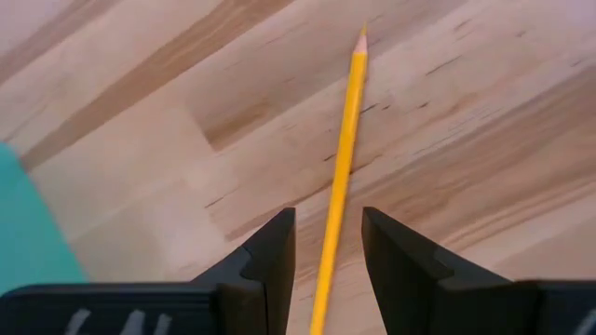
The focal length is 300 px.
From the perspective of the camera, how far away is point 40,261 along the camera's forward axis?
7.07 inches

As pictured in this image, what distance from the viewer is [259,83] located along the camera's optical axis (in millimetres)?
158

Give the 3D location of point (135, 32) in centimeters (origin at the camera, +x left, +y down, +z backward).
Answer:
(8.7, -7.0, -15.4)

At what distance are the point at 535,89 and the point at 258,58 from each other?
0.147m

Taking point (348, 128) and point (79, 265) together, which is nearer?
point (348, 128)

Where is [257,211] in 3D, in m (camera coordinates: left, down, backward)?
(0.026, 0.024, -0.170)

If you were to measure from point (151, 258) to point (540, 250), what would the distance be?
0.748 feet

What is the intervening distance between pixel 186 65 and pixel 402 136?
12.0cm

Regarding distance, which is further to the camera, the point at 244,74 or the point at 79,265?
the point at 79,265

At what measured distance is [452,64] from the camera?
157 millimetres

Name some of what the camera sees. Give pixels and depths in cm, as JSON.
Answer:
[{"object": "yellow pencil", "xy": [344, 159], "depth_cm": 16.0}]

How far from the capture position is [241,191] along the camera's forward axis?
16.8cm

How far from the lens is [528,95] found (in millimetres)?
159

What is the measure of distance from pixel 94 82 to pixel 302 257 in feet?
0.488

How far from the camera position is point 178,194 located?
0.169 m

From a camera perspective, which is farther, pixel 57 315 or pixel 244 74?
pixel 244 74

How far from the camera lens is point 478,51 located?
0.512 feet

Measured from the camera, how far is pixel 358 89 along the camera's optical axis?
15.3cm
